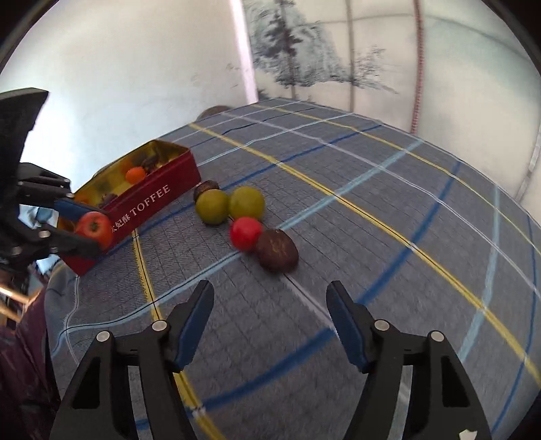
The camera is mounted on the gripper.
If the brown fruit seen at 277,253 marks the destination, how far should the green fruit seen at 213,203 travel left/right, up/down and forward/back as the camera sees it?
Right: 0.060 meters, then down: 0.042 meters, then back: 0.040 meters

Is the brown fruit seen at 277,253 narrow enough to fit in a gripper that opens to 0.07 meters? (Y/N)
Y

